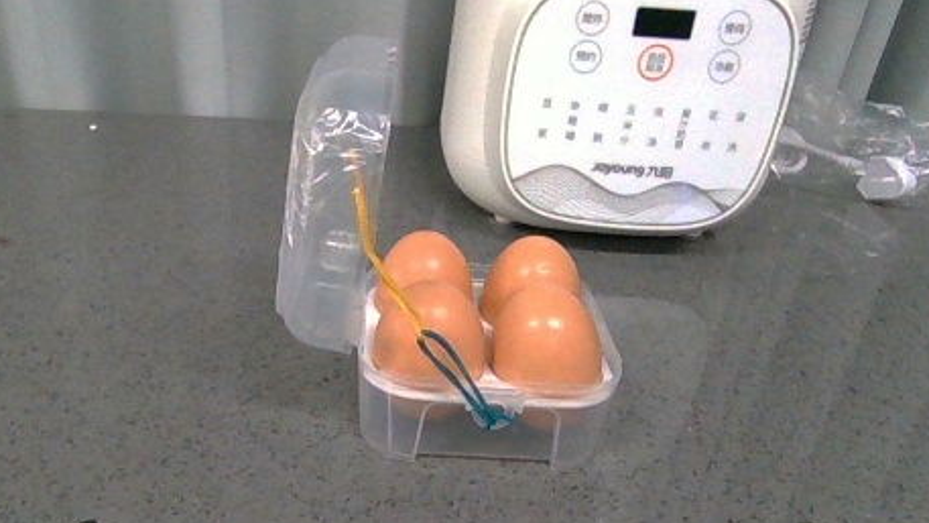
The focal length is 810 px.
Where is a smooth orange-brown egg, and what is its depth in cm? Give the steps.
Pixel: (535, 259)
Opposite edges: (484, 289), (572, 258)
Size in pixels = sqrt((572 - 484)^2 + (289 - 258)^2) = 93 px
Physical size: about 3.8 cm
Depth = focal length * physical size / size in pixels = 810 * 3.8 / 93 = 33.1 cm
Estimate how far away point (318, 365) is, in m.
0.367
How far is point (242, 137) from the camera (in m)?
0.671
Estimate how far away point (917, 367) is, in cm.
39.3
